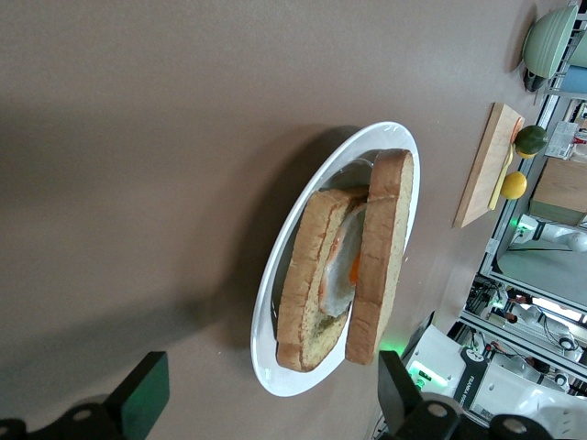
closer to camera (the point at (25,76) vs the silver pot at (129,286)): Not in view.
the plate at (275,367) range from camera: 25 cm.
